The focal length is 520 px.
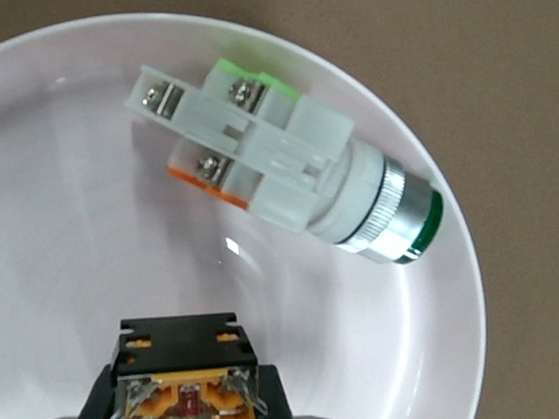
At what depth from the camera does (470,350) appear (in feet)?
0.517

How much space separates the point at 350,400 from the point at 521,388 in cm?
6.2

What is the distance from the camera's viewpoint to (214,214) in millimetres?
151

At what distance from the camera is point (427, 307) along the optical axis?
6.36 inches

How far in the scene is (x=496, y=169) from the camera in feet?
0.559

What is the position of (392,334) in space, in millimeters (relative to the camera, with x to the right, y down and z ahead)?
(34, 38, 165)

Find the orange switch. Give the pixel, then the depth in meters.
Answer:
(185, 394), 0.125 meters

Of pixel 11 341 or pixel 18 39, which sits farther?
pixel 11 341

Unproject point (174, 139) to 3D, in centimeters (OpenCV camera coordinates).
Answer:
(-3.0, -2.0, 14.4)

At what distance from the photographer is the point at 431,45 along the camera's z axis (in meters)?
0.160

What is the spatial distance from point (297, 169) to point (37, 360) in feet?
0.313

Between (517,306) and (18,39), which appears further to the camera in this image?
(517,306)

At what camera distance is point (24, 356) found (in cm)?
14.5

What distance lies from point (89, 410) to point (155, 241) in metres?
0.048

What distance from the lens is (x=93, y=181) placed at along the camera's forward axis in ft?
0.463

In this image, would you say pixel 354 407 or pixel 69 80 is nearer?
pixel 69 80

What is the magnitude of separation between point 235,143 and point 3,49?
0.063 meters

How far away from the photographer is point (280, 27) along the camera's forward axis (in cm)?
15.0
